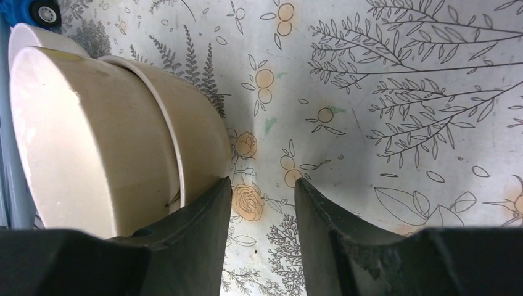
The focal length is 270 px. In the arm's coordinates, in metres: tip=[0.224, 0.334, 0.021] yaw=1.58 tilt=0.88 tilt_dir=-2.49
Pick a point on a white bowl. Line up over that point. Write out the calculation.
White bowl: at (28, 35)
Spot straight below the gripper: (279, 176)
Offset right in the picture ≈ -0.223 m
Offset up in the picture ≈ 0.101 m
Picture right, in the arm's axes = (cos(yaw), sin(yaw)) = (cos(1.58), sin(1.58)) = (-0.009, 1.000)
Picture up, in the arm's axes = (-sin(yaw), cos(yaw)) = (-1.000, -0.009)
Move = offset right × picture right + offset up × picture up = -0.223 × (-0.009, 1.000) + 0.101 × (-1.000, -0.009) = (-0.099, -0.224) m
New position = tip + move = (0.224, 0.334) + (-0.099, -0.224) = (0.125, 0.110) m
Length of the move = √((-0.099)² + (-0.224)²) = 0.245 m
Already lined up (within 0.02 m)? 0.245 ≥ 0.02, so no
